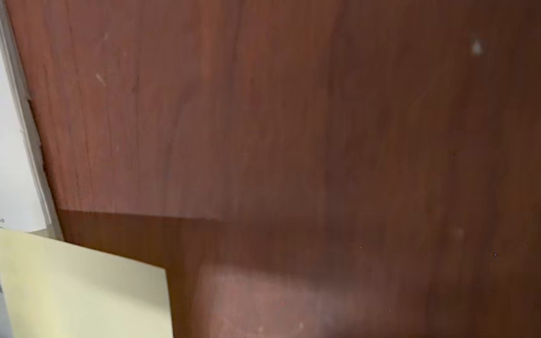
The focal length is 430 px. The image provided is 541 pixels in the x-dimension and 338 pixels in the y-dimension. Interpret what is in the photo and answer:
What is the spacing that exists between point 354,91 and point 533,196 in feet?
0.111

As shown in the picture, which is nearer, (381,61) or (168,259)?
(381,61)

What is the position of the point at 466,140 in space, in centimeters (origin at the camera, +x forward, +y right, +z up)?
(9.3, 3.2, 0.3)

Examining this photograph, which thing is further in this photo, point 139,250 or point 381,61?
point 139,250

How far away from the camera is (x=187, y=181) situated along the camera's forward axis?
0.366ft

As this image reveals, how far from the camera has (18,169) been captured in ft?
0.407

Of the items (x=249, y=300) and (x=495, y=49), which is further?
(x=249, y=300)

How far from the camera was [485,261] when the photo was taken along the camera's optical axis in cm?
9.6

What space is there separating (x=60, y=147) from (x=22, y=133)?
0.042 feet

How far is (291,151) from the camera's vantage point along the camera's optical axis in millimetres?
103

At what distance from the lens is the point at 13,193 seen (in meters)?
0.127

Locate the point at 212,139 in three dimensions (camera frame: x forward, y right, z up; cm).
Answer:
(10.7, -1.4, 0.7)

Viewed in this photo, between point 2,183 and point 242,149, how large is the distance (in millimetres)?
85

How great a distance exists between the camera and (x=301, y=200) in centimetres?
10.4

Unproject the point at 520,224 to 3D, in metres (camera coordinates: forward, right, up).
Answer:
(0.094, 0.041, -0.010)

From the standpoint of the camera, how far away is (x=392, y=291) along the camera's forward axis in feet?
0.336

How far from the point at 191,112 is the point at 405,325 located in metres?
0.065

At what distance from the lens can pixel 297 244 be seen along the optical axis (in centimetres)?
10.7

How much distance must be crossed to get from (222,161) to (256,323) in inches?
1.61

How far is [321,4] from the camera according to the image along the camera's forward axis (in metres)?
0.095
